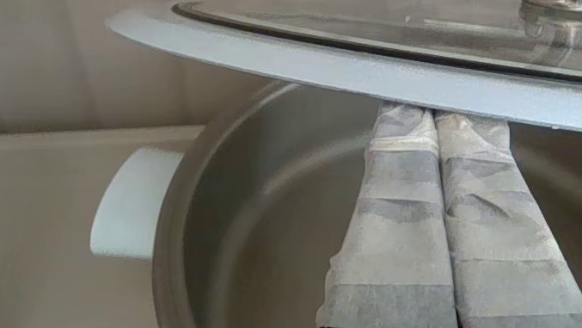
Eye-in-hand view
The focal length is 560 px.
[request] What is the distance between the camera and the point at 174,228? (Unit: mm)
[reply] Roughly 289 mm from the viewpoint.
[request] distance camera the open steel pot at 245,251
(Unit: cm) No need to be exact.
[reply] Roughly 37 cm from the viewpoint.
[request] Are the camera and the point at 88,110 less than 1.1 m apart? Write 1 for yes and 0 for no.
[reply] 1
